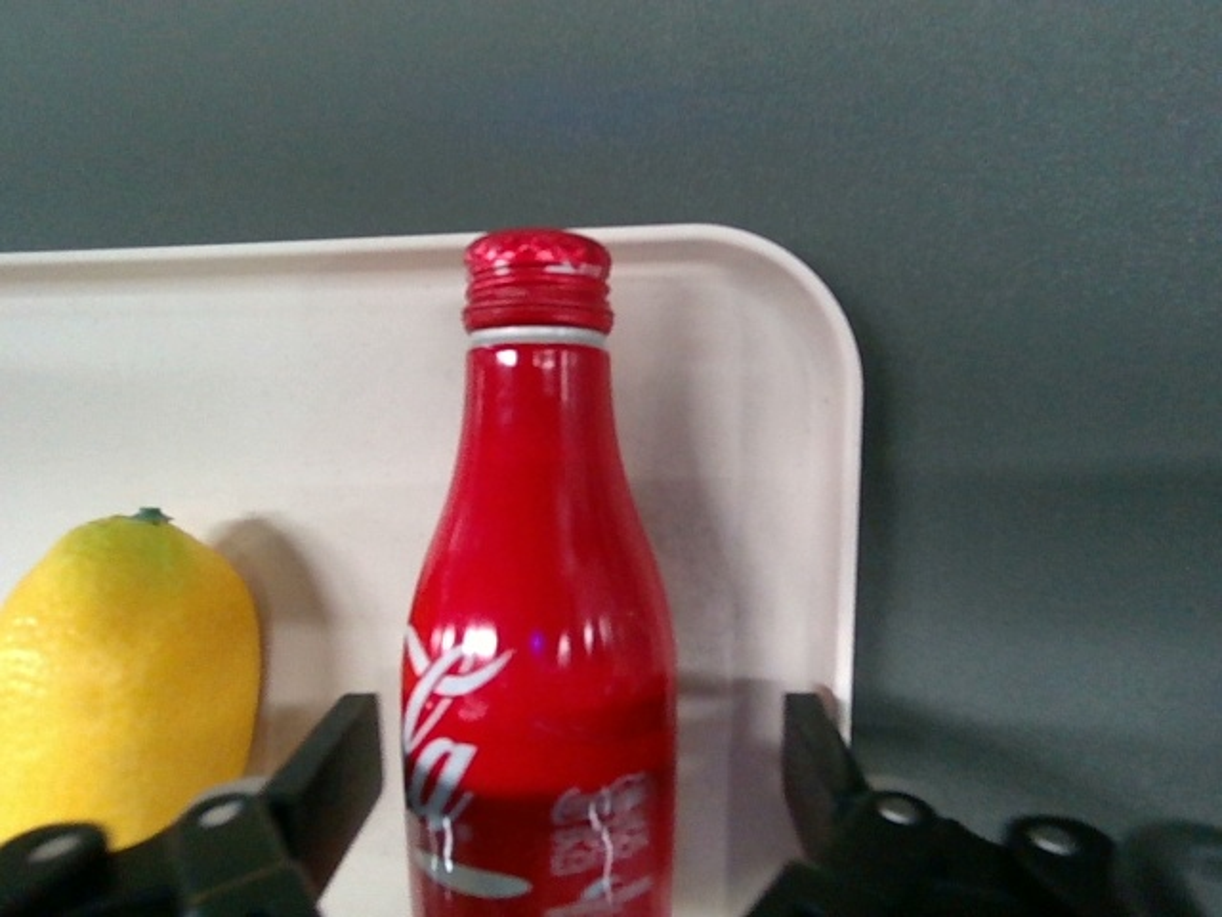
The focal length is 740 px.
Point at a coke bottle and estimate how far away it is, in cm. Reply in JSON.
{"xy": [545, 574], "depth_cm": 12.6}
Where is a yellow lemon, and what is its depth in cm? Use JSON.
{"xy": [125, 669], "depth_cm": 14.0}
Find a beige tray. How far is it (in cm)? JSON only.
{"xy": [287, 363], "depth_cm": 18.8}
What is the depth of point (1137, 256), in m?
0.151
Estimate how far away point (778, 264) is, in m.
0.159
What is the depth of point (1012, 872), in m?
0.091
